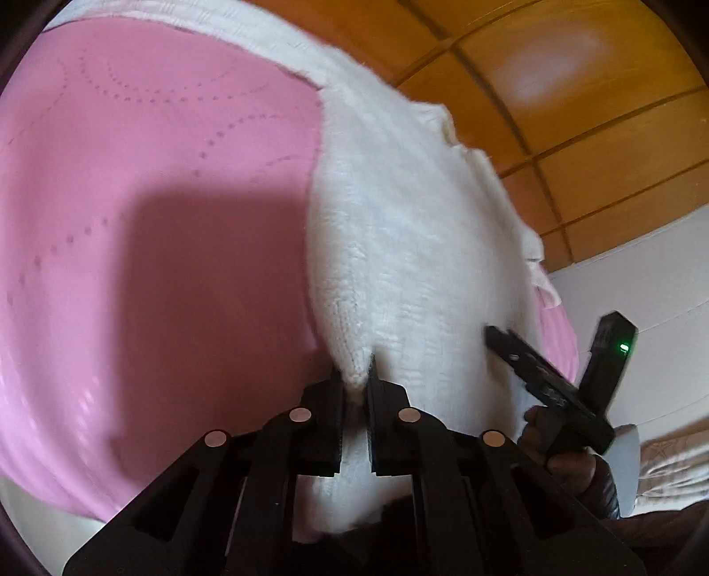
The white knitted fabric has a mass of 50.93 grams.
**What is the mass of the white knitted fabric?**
The white knitted fabric has a mass of 50.93 grams.

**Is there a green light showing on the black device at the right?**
Yes, a small green light is glowing on it.

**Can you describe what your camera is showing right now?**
My black gripper jaws are closed on the edge of a white knitted fabric beside a pink fabric, with a hand holding another black gripper device on the right and shiny brown panels in the background.

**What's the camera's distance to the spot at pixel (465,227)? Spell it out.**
twenty-eight centimetres

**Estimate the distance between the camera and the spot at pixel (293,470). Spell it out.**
six centimetres

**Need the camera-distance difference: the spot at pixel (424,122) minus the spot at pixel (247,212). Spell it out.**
twenty-three centimetres

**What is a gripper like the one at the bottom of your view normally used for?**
It is normally used for grasping, holding and moving objects.

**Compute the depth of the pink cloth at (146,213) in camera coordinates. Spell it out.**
nine centimetres

